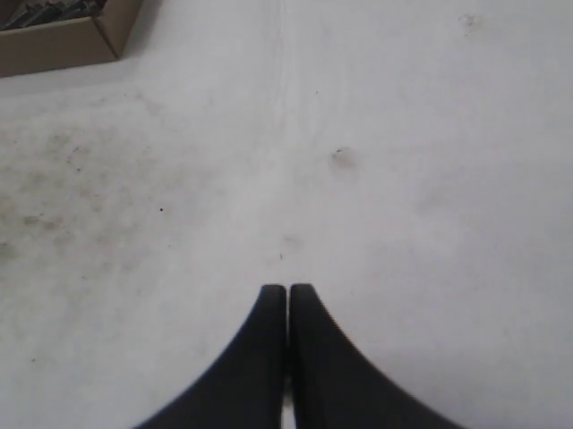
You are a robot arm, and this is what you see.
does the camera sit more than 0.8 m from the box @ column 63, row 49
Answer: no
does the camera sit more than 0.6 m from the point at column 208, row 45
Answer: no
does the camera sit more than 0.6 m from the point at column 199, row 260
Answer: no
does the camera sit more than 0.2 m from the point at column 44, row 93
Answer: yes
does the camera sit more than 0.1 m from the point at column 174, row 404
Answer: no
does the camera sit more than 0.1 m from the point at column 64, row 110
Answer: yes
